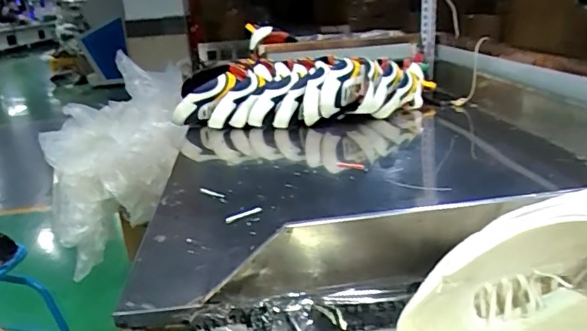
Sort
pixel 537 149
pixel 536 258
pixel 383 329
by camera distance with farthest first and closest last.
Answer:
1. pixel 537 149
2. pixel 383 329
3. pixel 536 258

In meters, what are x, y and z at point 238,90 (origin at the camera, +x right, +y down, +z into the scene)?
(-0.147, -0.202, 1.342)

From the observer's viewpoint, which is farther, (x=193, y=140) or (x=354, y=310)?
(x=193, y=140)

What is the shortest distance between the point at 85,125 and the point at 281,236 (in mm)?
1499

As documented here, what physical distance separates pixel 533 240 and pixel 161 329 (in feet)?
1.382

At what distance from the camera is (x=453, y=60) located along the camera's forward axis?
5.174ft

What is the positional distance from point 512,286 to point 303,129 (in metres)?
0.913

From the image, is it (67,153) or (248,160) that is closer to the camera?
(248,160)

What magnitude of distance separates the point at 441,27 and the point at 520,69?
582 mm

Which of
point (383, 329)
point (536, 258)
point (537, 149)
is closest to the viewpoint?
point (536, 258)

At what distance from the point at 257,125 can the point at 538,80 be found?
719 millimetres

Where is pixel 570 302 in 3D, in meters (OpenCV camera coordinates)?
(0.266, 0.132, 0.478)

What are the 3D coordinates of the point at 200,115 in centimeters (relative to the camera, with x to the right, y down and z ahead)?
(-26.5, -14.4, 142.3)

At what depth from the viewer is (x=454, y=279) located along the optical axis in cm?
42.7

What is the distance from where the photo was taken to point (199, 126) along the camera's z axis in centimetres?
140.4

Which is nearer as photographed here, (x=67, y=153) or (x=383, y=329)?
(x=383, y=329)

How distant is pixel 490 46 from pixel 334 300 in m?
1.320

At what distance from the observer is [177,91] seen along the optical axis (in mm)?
1843

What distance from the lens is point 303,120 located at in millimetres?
1313

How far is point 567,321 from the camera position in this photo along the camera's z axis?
467 mm

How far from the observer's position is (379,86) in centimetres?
133.8

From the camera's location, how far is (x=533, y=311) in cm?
47.3

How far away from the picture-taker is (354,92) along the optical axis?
1346 mm
